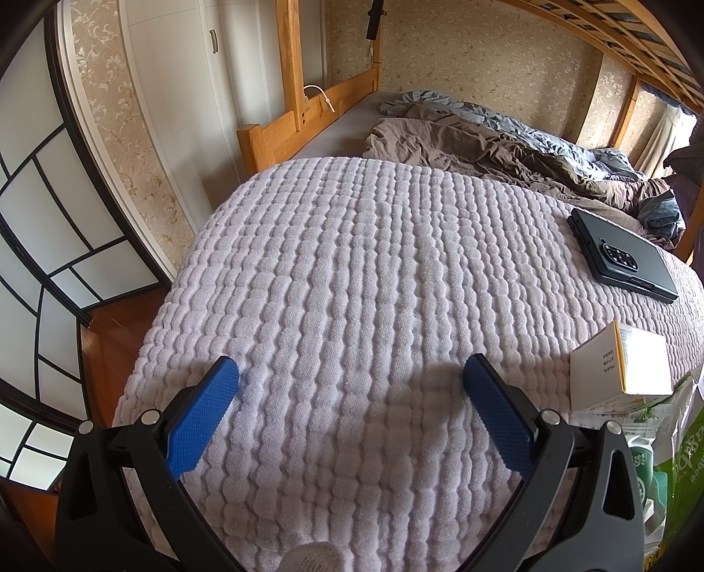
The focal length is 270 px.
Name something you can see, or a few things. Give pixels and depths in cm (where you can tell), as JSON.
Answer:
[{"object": "dark phone", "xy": [625, 255]}, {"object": "green-printed plastic bag", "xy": [684, 445]}, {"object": "white ribbed towel", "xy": [374, 273], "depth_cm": 13.8}]

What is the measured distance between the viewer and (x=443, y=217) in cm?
16.3

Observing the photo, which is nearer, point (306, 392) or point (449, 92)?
point (306, 392)

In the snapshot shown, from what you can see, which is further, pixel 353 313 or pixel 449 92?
pixel 449 92

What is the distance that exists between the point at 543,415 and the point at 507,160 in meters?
1.165

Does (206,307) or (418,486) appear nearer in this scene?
(418,486)

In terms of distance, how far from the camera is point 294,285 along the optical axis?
132mm

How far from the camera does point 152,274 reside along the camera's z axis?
98.1cm

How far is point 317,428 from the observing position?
0.094m

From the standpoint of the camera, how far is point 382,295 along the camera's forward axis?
13.0 cm

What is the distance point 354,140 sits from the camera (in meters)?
1.049

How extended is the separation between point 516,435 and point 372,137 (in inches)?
36.90

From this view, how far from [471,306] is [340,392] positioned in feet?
0.250

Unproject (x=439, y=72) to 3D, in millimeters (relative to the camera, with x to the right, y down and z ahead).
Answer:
(712, -1701, 1533)

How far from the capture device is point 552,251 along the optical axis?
147 mm

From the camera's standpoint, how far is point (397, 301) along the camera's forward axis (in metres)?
0.129

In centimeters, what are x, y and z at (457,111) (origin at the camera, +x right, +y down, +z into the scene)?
(61.5, -100.1, 120.2)
